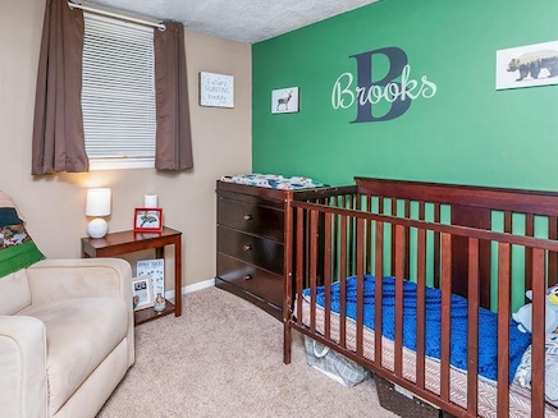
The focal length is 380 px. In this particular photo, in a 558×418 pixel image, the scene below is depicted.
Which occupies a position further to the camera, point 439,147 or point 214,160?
point 214,160

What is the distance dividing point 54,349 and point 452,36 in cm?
259

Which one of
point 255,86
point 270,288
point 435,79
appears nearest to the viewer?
point 435,79

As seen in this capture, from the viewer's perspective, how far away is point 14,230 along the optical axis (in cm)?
195

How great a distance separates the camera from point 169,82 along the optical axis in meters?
2.88

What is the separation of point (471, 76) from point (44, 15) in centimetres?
264

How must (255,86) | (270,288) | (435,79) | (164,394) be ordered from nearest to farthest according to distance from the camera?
(164,394), (435,79), (270,288), (255,86)

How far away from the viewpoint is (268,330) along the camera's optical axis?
267cm

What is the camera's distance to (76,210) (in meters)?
2.56

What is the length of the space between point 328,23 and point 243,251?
190cm

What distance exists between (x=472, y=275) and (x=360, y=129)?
1554 millimetres

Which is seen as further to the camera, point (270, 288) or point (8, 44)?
point (270, 288)

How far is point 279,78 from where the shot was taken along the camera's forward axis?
3.32 m

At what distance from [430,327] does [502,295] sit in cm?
60

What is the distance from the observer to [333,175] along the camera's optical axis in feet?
9.89

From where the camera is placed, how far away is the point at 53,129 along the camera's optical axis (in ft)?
7.46

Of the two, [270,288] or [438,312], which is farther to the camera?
[270,288]

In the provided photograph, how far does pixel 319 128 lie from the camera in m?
3.06

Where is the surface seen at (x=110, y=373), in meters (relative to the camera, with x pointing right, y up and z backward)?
(-0.80, -0.78, -1.73)

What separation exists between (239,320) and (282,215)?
0.84 metres

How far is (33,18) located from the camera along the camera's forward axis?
224cm

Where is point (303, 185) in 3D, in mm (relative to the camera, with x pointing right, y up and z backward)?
(175, 178, -2904)

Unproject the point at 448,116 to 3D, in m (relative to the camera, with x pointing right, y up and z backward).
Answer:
(0.99, 0.55, -2.37)
